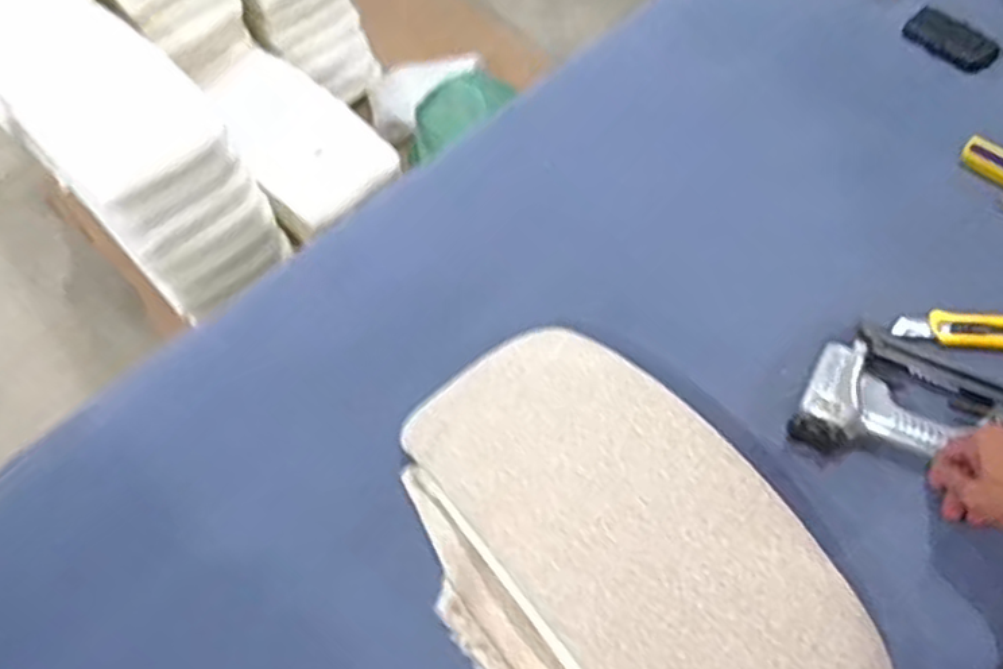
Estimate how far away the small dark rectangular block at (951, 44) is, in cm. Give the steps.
Edges: (909, 17), (993, 63)
Physical span ≈ 11.1 cm
Apparent span = sqrt((993 - 909)^2 + (63 - 17)^2) = 96 px
Focal length ≈ 850 px
Distance = focal length * physical span / apparent span = 850 * 11.1 / 96 = 98.3 cm
